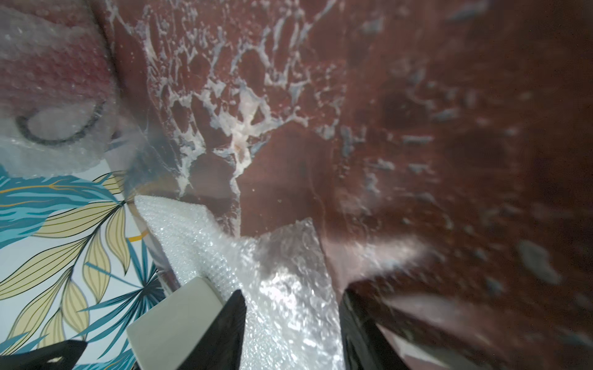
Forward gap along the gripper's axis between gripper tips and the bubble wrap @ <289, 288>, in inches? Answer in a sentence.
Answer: The along-axis distance from the fingertips to the bubble wrap @ <289, 288> works out to 0.9 inches.
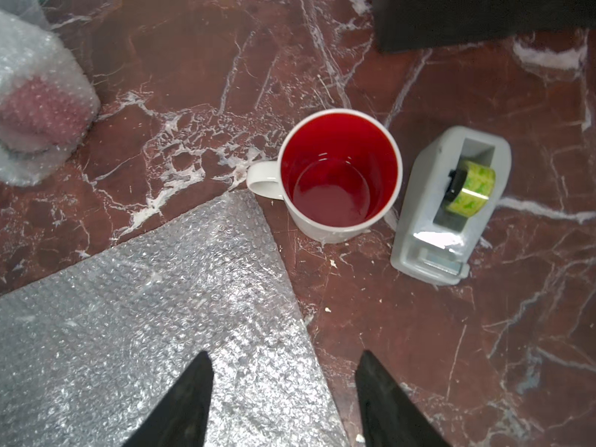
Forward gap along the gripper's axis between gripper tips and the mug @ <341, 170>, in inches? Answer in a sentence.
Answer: The along-axis distance from the fingertips to the mug @ <341, 170> works out to 7.1 inches.
